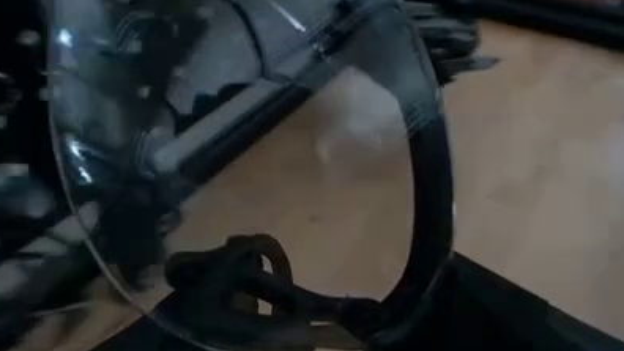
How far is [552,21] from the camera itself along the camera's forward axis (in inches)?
23.78

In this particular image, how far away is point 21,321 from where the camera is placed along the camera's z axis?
29.2 centimetres

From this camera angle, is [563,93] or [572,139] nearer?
[572,139]

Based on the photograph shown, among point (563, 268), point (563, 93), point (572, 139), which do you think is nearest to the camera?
point (563, 268)

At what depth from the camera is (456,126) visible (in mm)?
460

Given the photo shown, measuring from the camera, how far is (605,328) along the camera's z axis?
0.308 meters

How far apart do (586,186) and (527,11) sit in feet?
0.976

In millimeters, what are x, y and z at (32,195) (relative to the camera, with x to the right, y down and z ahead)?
(-159, 12, 280)

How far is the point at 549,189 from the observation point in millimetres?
400

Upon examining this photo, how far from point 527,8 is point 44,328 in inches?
23.89

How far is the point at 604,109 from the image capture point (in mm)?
486

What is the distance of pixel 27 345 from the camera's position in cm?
28.6

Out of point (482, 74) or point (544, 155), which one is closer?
point (544, 155)

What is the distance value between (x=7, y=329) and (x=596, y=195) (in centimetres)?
41.4

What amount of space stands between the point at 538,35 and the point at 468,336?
1.978ft

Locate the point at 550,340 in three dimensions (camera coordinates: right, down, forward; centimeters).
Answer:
(3.0, 2.1, 6.5)

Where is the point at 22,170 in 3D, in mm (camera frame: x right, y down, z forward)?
(-159, -3, 270)

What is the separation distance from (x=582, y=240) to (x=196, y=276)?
1.141ft

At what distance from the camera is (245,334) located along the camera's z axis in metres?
0.079

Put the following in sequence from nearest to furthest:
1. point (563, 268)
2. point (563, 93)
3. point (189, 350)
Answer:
point (189, 350), point (563, 268), point (563, 93)

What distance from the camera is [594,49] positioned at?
576 mm

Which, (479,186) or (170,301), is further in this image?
(479,186)

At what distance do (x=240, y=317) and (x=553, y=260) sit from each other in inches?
12.54
